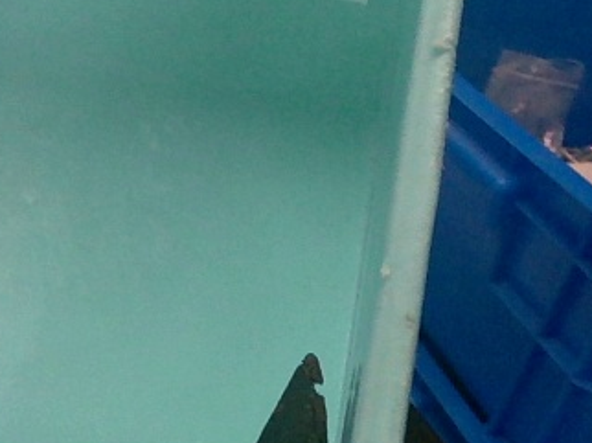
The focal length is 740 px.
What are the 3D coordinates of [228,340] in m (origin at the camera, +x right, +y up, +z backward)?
(-0.015, -0.026, -0.160)

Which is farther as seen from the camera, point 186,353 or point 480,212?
point 480,212

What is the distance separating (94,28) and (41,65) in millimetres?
17

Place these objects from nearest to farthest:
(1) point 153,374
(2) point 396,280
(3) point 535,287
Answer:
1. (2) point 396,280
2. (1) point 153,374
3. (3) point 535,287

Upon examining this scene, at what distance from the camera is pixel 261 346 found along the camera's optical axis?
0.524ft

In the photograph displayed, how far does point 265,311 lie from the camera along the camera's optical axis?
0.532 feet

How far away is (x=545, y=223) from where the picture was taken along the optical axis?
320mm

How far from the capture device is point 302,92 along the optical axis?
180 mm

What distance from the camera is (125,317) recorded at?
163 mm

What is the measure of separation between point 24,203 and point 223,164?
4.8cm

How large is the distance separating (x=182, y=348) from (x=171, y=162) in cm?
4.5

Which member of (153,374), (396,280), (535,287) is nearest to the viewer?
(396,280)

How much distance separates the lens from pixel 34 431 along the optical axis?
154 mm

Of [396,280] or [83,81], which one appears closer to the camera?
[396,280]

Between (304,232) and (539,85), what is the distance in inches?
18.13

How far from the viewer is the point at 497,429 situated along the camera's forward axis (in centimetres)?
39.9

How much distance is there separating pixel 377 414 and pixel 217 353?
9.1 cm

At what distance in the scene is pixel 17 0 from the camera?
0.629ft

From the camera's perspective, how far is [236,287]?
0.540 ft

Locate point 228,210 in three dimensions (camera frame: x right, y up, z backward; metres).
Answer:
(-0.016, 0.003, -0.172)

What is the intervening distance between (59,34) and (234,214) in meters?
0.068

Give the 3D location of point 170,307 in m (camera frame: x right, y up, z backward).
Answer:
(-0.028, -0.019, -0.164)
